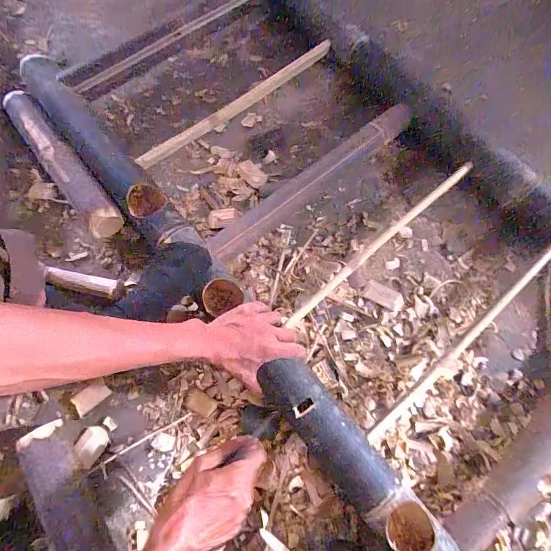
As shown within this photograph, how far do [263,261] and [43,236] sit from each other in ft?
1.291

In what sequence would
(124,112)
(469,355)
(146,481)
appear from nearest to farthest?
(146,481)
(469,355)
(124,112)

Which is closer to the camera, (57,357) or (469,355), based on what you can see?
(57,357)

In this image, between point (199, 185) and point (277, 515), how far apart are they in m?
0.548

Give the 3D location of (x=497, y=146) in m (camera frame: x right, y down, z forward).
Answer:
(0.387, -0.225, 0.614)

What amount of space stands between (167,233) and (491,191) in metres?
0.569

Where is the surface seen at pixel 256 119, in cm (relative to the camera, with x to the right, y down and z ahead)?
(-3.9, -31.5, 71.2)

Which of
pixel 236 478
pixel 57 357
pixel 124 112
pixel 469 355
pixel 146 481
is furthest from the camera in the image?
pixel 124 112

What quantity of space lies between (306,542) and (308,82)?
80.5cm

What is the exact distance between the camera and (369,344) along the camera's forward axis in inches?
22.25

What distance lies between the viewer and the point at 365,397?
54.1 centimetres

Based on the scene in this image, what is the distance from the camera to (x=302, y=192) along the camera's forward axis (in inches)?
24.17

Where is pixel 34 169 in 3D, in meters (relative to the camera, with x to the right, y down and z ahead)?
(-0.441, -0.193, 0.644)

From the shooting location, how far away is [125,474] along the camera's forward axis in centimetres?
49.7

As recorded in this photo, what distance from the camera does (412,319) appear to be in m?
0.581

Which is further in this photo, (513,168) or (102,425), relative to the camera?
(513,168)

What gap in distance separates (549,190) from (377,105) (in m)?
0.330

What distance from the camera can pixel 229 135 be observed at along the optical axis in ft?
2.300

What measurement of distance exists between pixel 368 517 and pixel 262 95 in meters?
0.715

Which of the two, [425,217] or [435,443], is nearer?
[435,443]

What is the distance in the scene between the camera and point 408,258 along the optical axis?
62.3 centimetres

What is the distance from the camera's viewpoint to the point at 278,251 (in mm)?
611

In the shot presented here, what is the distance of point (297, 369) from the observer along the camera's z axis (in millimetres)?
486
